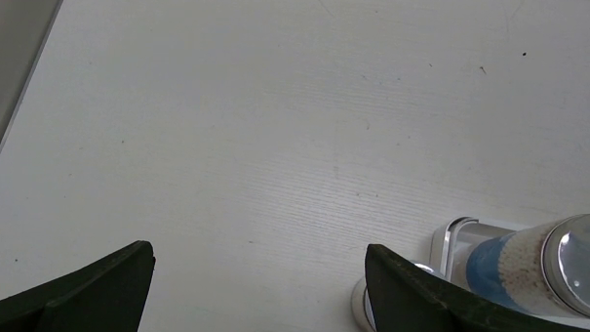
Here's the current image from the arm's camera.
required lateral move for the grey-lidded jar @ column 532, row 270	right
forward reach from the fingertips to the grey-lidded jar @ column 532, row 270 (mm)	32
